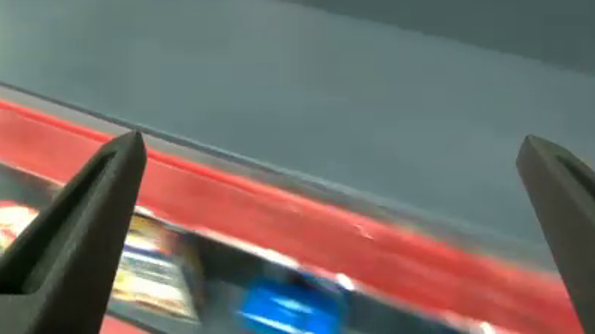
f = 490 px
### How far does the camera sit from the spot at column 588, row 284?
0.095 metres

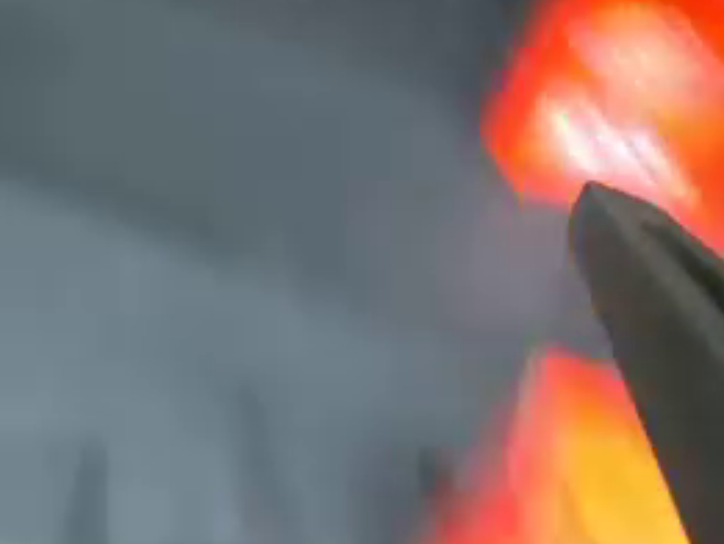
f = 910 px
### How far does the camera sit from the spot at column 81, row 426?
0.304 metres

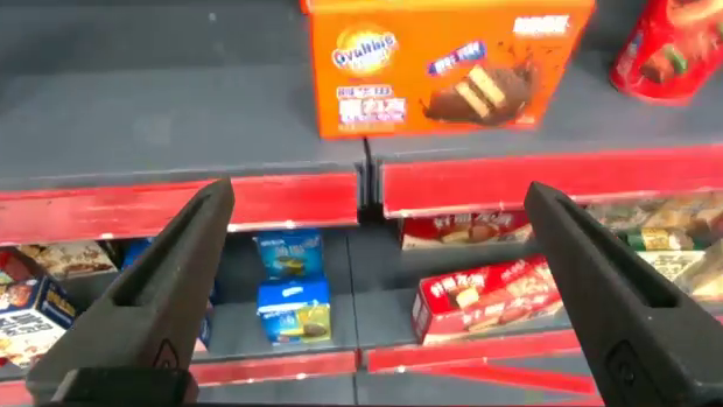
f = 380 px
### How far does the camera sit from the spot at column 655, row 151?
0.302 metres

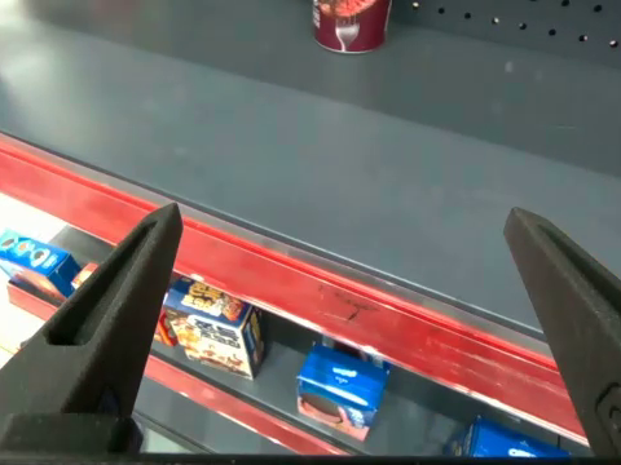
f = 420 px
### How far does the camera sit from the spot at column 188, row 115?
0.332 metres

